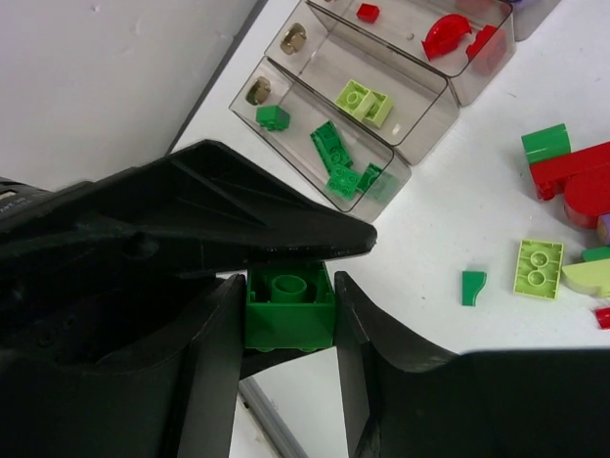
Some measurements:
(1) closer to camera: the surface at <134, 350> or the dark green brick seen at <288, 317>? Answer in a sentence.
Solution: The nearer to the camera, of the surface at <134, 350> and the dark green brick seen at <288, 317>, is the surface at <134, 350>.
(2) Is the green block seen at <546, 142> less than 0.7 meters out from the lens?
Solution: yes
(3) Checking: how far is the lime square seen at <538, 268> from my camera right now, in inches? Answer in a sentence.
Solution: The lime square seen at <538, 268> sits 12.6 inches from the camera.
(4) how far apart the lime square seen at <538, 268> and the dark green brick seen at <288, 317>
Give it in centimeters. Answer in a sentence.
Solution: From the lime square seen at <538, 268> to the dark green brick seen at <288, 317> it is 27.8 centimeters.
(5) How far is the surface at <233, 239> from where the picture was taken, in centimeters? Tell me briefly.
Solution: The surface at <233, 239> is at a depth of 12.2 centimeters.
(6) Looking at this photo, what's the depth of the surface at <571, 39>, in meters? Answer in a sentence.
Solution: The surface at <571, 39> has a depth from the camera of 0.354 meters.
